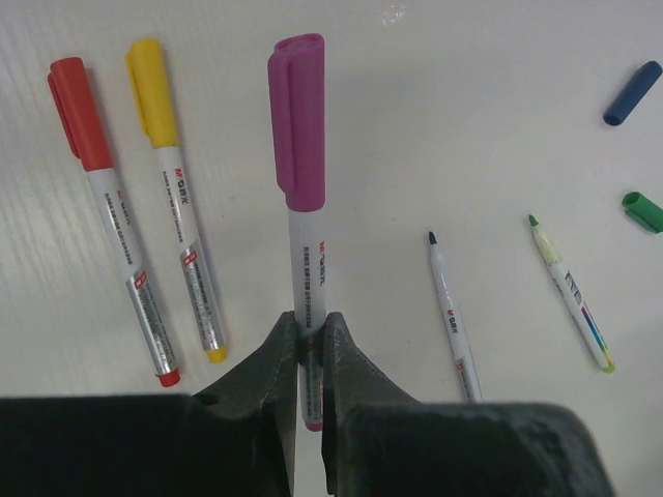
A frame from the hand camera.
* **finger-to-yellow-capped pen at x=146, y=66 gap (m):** 0.119
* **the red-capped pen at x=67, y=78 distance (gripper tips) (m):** 0.130
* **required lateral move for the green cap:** right
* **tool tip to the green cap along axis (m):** 0.111
